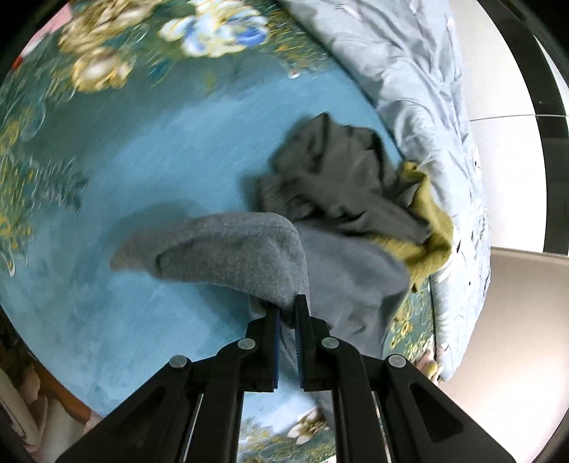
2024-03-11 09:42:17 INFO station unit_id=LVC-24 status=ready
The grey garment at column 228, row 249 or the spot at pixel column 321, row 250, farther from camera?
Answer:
The spot at pixel column 321, row 250
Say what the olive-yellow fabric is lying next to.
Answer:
The olive-yellow fabric is lying next to the crumpled dark grey clothing.
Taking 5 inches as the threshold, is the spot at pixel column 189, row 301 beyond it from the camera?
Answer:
Yes
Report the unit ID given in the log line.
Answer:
The unit ID in the log line is LVC-24.
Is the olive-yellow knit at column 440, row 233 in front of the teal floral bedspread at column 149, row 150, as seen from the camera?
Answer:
No
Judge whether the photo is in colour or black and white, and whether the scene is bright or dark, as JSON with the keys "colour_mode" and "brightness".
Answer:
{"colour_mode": "colour", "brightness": "bright"}
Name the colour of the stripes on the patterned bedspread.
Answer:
No stripes; it has a floral pattern.
